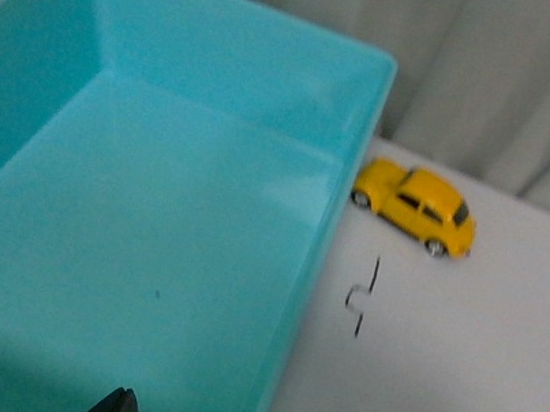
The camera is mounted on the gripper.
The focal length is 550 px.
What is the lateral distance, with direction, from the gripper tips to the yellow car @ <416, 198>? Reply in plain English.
I'd say 78 millimetres right.
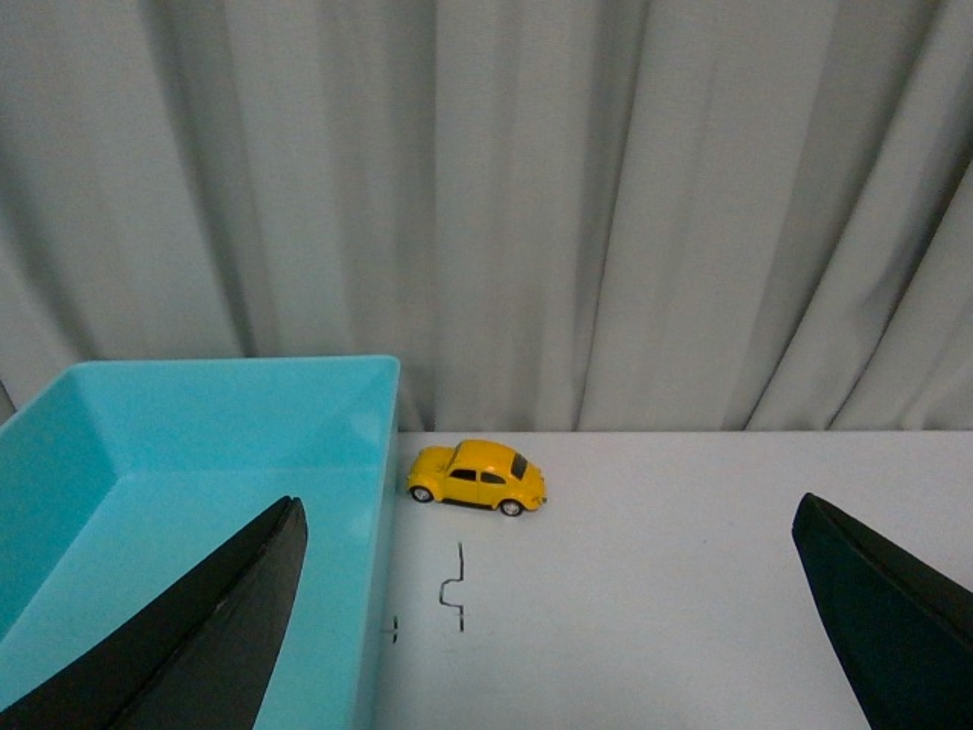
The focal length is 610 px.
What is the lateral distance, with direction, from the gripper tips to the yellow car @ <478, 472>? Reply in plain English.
I'd say 14 millimetres left.
